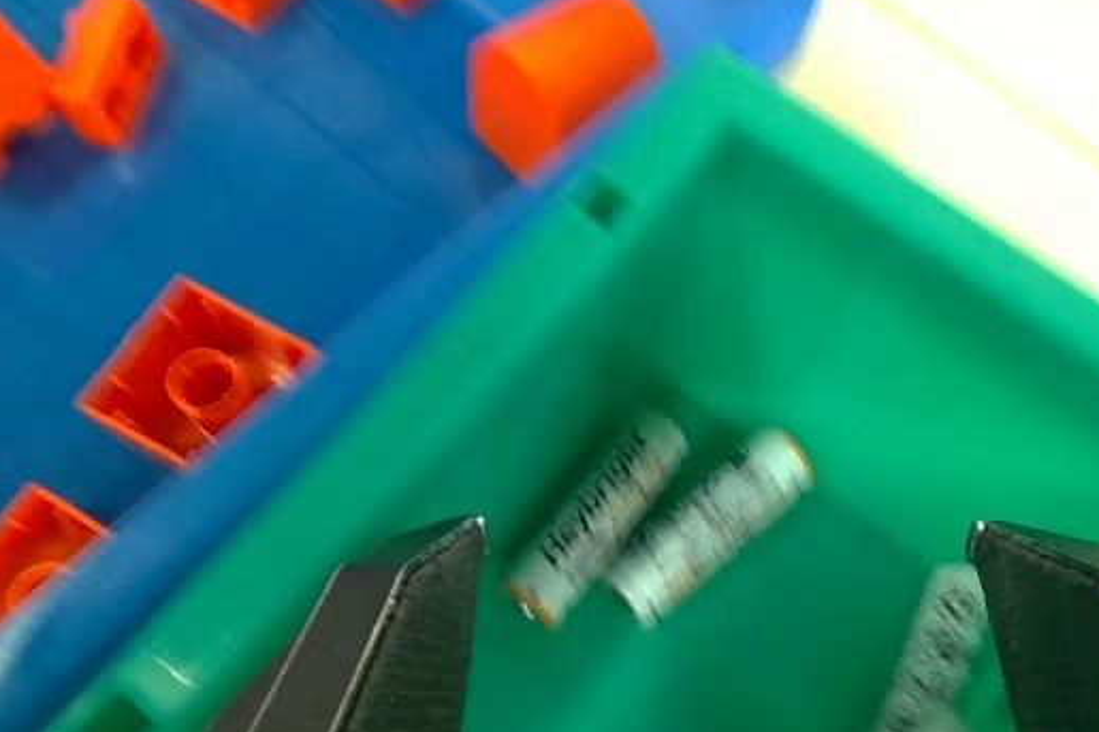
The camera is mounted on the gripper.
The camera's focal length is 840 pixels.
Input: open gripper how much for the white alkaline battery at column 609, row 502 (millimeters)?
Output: Around 14 millimeters across.
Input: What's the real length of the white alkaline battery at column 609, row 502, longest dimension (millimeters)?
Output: About 52 millimeters, I think.
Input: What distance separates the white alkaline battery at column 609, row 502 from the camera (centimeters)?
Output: The camera is 17.6 centimeters from the white alkaline battery at column 609, row 502.
